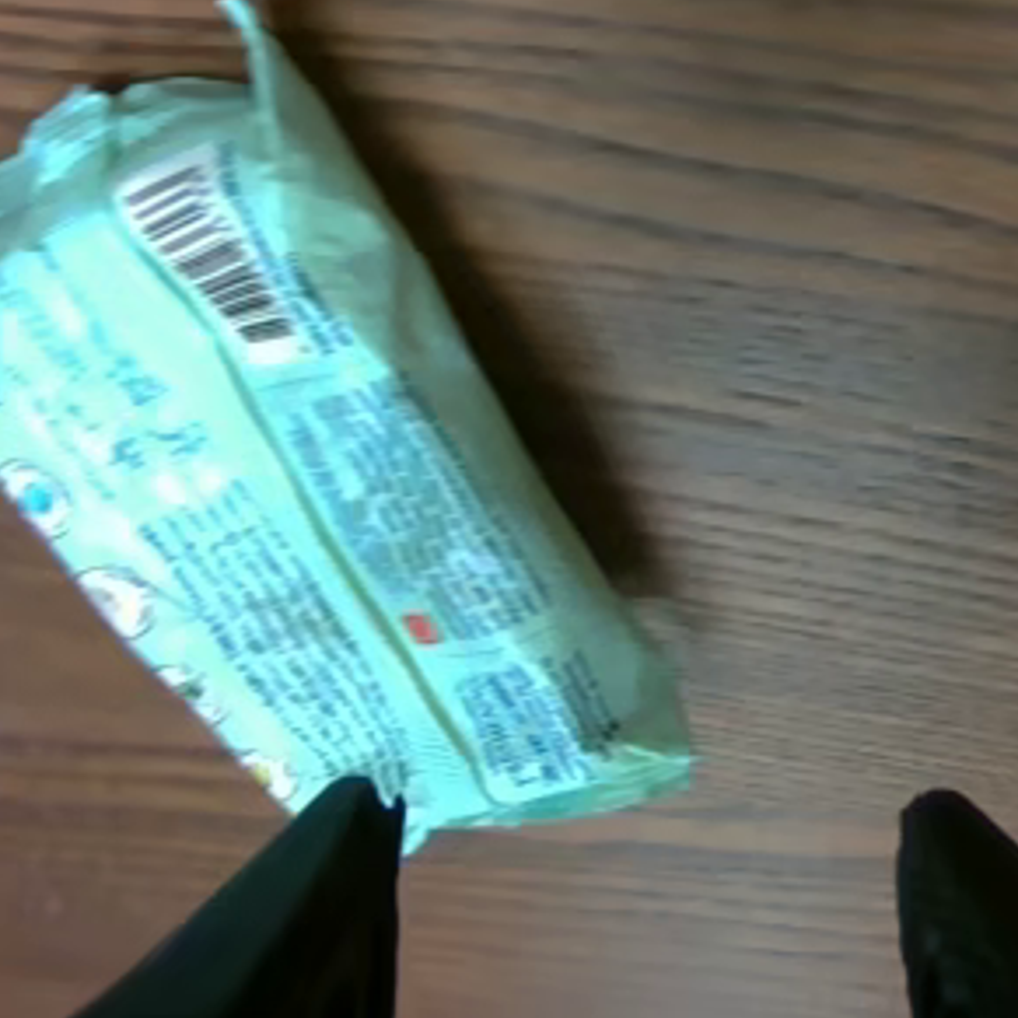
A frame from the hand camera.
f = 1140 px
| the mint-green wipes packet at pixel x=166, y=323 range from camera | 0.142 m |
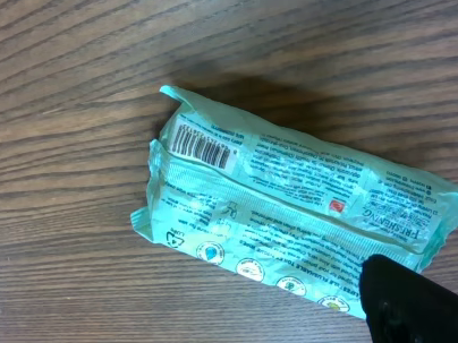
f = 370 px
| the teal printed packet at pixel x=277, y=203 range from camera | 0.144 m |
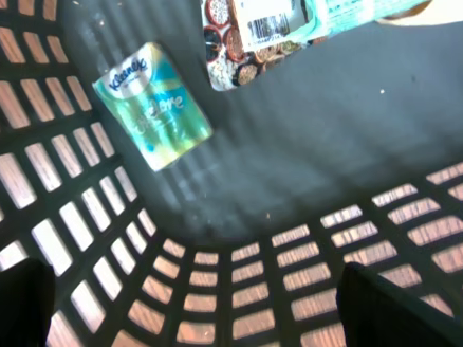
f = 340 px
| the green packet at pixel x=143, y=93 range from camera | 0.226 m |
